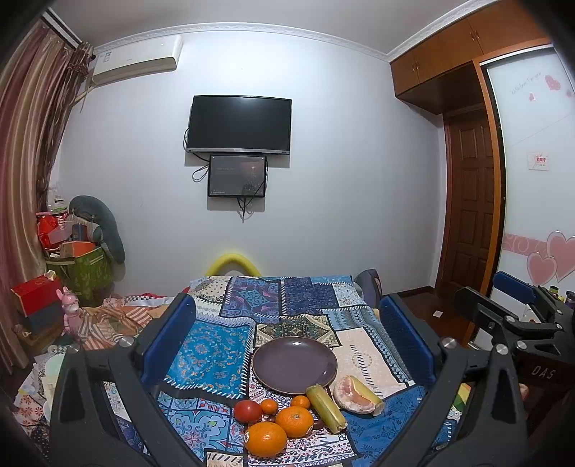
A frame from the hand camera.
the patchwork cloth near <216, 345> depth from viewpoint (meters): 0.475
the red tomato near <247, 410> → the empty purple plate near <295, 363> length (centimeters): 19.4
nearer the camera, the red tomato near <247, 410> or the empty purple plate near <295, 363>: red tomato
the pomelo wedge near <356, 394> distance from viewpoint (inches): 12.9
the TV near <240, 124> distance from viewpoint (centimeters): 136.3
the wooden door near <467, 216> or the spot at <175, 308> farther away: wooden door near <467, 216>
